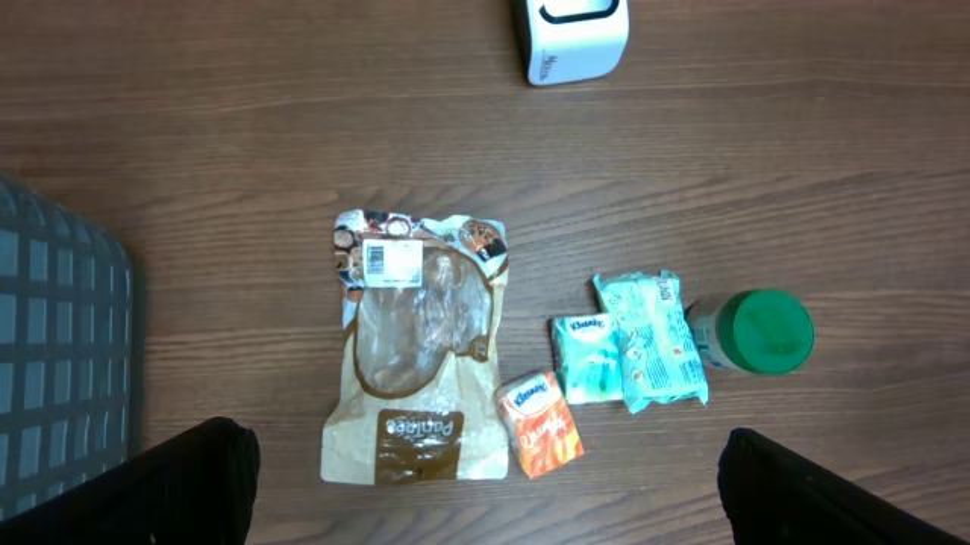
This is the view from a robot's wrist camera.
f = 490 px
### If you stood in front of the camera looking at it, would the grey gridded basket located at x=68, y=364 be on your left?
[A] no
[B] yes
A

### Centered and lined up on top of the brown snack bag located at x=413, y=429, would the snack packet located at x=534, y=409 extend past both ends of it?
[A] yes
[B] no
B

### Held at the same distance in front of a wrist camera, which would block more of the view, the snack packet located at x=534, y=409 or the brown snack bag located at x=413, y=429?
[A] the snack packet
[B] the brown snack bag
B

